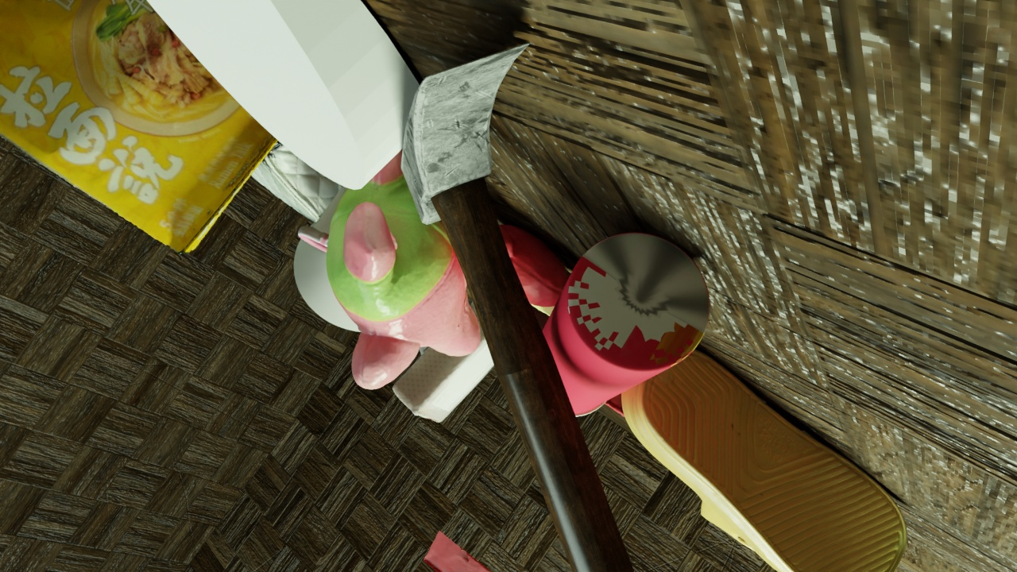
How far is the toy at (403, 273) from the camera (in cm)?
56.5
